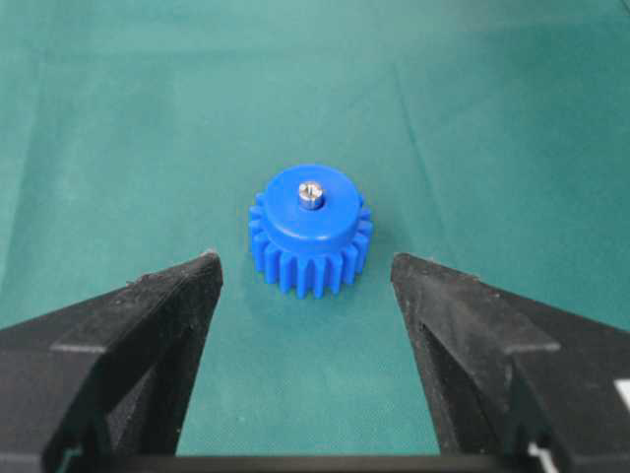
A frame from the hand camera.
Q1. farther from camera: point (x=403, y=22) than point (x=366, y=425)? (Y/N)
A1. Y

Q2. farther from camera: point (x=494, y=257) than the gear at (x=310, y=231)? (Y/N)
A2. Y

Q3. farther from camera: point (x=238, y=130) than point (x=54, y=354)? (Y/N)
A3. Y

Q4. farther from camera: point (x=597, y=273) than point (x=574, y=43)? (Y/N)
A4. N

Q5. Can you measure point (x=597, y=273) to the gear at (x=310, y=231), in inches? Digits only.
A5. 6.6

